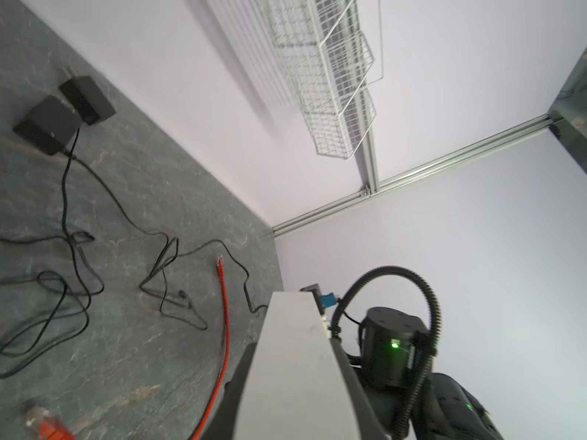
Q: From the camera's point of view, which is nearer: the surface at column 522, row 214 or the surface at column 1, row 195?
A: The surface at column 1, row 195
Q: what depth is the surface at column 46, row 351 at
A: ~202 millimetres
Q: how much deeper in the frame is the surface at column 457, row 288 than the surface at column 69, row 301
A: ~502 millimetres
